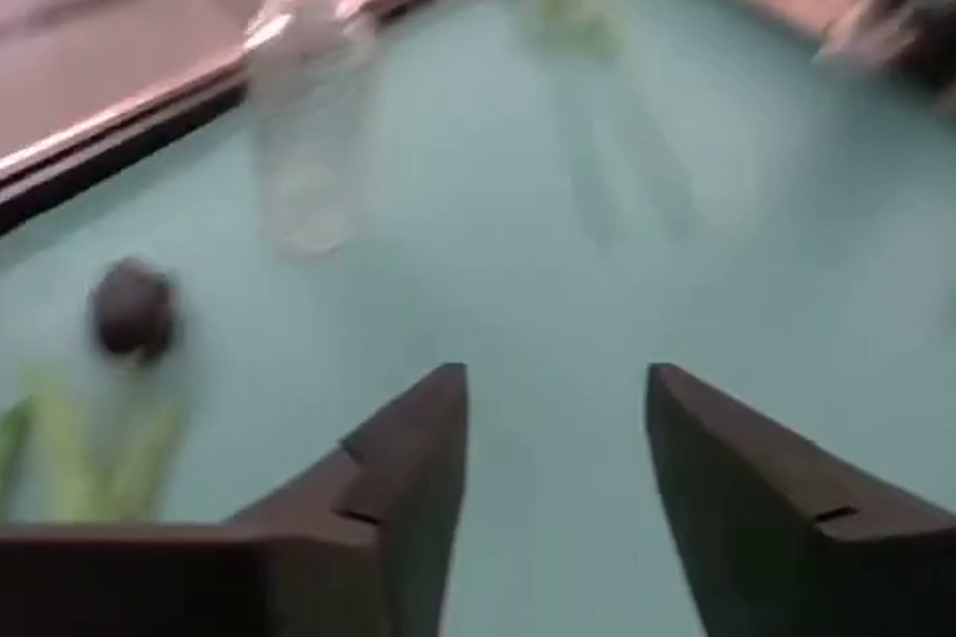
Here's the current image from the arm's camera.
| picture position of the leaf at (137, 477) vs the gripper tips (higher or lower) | lower |
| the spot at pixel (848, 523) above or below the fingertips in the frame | below |
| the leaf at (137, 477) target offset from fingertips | left: 0.161 m, down: 0.107 m, forward: 0.121 m |
